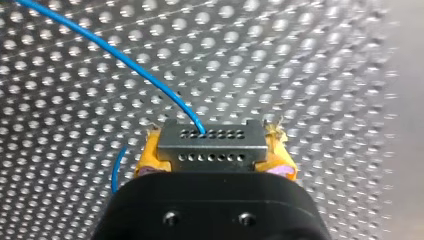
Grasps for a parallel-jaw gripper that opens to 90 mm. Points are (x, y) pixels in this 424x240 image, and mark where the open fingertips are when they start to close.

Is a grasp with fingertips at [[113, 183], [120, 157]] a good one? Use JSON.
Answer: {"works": false, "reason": "slips"}

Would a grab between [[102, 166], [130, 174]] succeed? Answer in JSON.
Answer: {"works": true}

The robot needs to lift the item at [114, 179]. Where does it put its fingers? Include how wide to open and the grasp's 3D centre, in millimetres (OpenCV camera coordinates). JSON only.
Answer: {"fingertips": [[97, 156], [138, 175]], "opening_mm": 48, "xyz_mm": [-101, 46, 326]}

